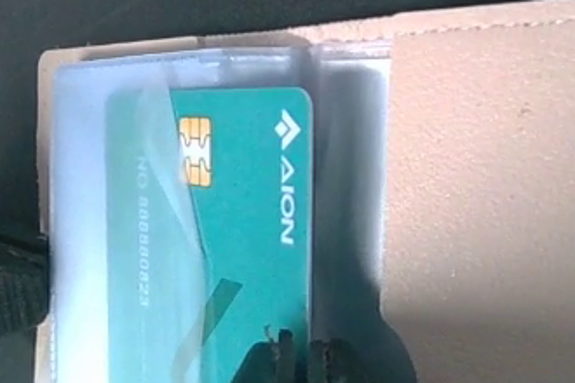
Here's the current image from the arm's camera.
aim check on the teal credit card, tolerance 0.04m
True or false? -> True
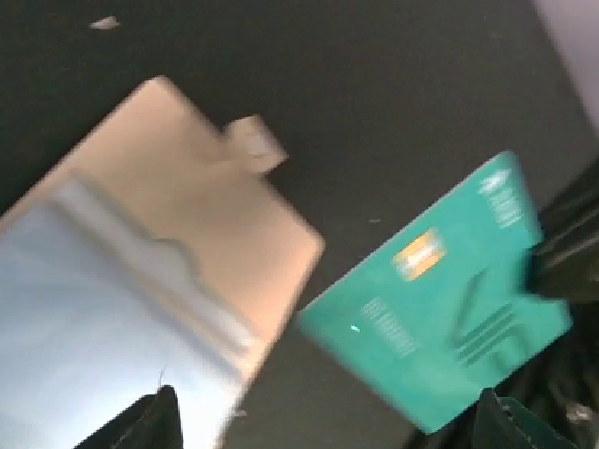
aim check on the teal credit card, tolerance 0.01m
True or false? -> False
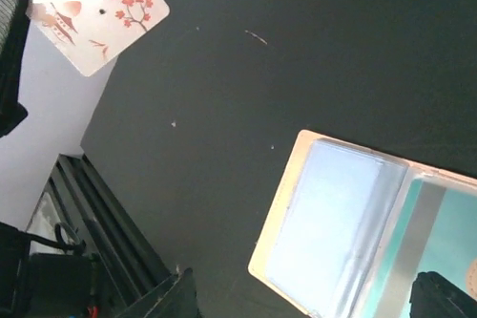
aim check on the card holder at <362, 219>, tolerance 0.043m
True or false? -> False
